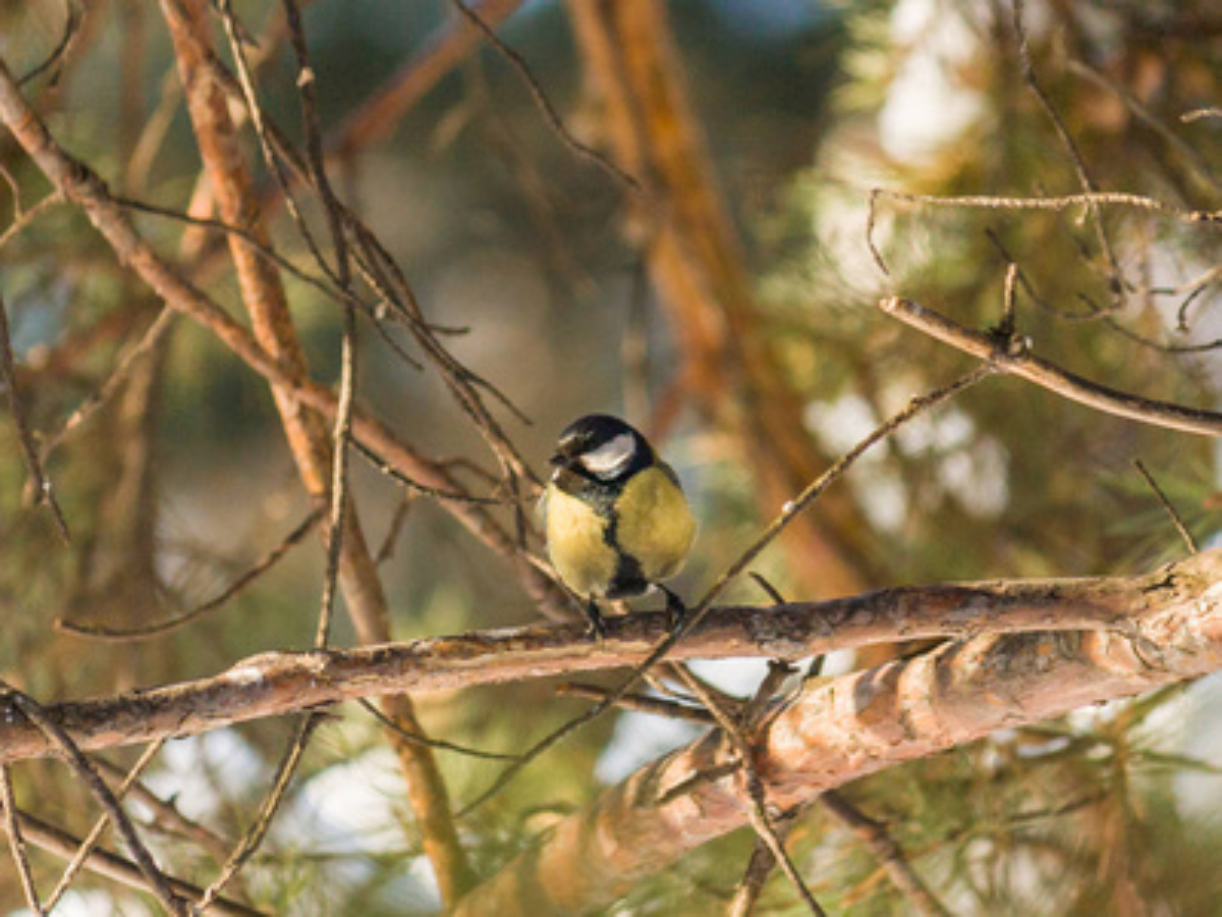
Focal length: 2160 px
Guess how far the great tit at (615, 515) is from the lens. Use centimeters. The camera is 94.7 cm from the great tit at (615, 515).
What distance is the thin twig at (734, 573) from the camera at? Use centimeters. 76.2 cm.
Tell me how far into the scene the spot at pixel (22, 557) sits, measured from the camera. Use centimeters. Somewhere near 127.1 cm.
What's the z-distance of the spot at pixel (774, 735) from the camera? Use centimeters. It's about 85.8 cm away.
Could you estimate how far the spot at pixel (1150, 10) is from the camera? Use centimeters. The spot at pixel (1150, 10) sits about 124.0 cm away.
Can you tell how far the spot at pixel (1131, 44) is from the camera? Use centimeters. 122.0 cm, roughly.
